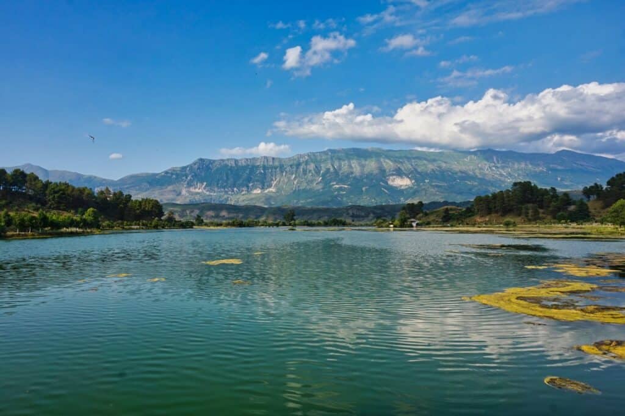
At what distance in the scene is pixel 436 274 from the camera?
213ft

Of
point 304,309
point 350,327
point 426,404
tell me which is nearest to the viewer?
point 426,404

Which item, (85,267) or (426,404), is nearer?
(426,404)

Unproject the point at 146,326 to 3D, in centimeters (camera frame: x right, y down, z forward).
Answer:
(-1446, 1032, 3256)

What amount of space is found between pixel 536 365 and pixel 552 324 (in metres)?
11.1

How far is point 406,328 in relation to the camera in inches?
1253

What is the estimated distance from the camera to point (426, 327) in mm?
32031

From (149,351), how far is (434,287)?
38.2m

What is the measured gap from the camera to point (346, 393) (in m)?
19.8

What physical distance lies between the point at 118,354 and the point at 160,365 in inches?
163

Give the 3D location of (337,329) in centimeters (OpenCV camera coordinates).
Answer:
(209, 1029, 3166)

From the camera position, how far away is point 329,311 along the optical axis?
3784 cm

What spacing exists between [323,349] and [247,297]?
64.9 ft

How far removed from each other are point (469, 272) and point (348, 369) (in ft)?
164

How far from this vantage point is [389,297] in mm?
45125

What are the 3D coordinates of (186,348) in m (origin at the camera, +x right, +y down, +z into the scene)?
(-9.09, 10.15, 27.02)

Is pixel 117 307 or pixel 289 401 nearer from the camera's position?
pixel 289 401

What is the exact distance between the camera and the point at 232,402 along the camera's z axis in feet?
62.5

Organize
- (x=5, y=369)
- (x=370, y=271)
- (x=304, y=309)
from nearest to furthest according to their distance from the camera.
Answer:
(x=5, y=369), (x=304, y=309), (x=370, y=271)

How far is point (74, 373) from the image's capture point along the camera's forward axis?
2244 cm

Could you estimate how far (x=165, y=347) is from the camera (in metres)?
27.3

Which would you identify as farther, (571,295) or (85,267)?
(85,267)

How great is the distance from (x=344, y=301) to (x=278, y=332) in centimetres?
1346
